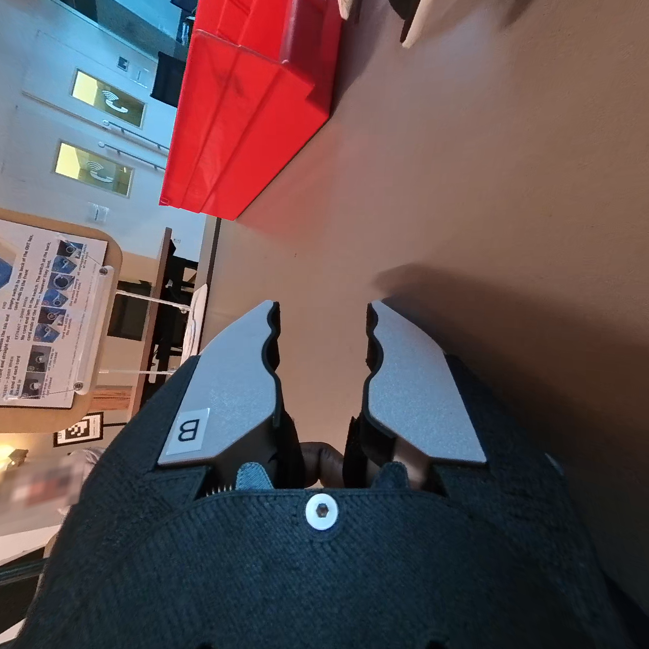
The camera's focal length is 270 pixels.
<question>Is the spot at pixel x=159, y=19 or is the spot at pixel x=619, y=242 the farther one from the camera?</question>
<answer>spot at pixel x=159, y=19</answer>
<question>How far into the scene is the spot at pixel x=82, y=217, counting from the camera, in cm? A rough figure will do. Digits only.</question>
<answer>371</answer>
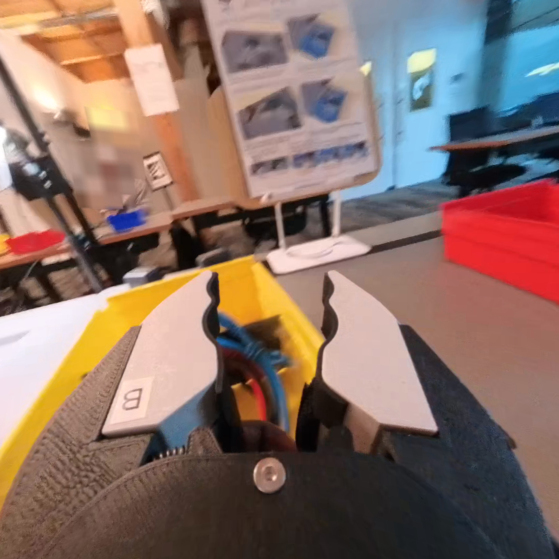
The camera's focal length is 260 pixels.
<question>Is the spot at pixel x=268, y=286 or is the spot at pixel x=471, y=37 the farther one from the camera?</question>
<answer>spot at pixel x=471, y=37</answer>
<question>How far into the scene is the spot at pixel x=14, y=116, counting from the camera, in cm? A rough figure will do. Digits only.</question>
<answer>361</answer>
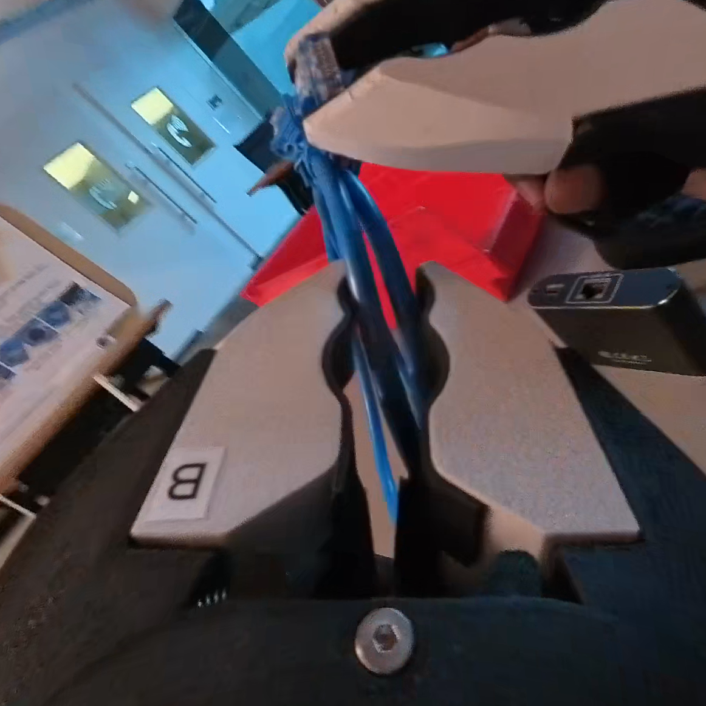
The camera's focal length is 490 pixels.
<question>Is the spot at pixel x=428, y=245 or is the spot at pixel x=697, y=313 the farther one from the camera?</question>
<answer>spot at pixel x=428, y=245</answer>
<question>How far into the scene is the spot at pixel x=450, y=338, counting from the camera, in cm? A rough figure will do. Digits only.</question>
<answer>10</answer>
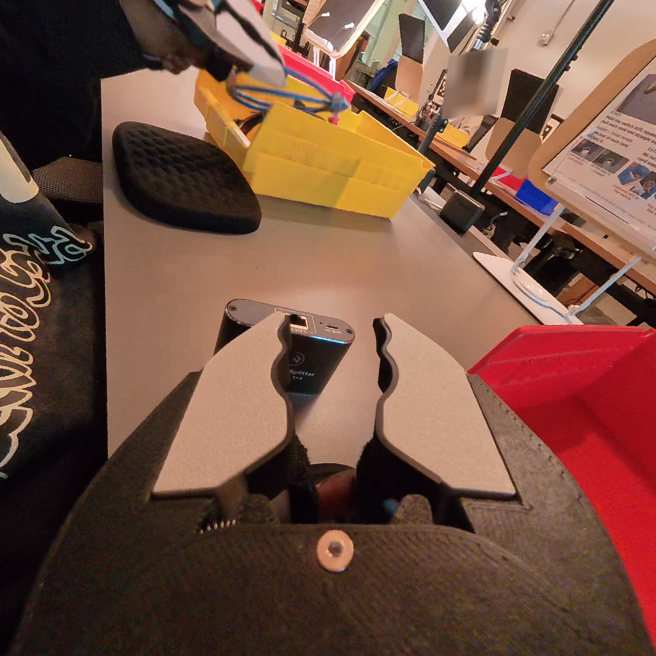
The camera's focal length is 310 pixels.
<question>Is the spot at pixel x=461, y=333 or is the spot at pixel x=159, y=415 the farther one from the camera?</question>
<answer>spot at pixel x=461, y=333</answer>
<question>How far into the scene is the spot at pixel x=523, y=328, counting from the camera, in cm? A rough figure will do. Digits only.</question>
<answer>17</answer>
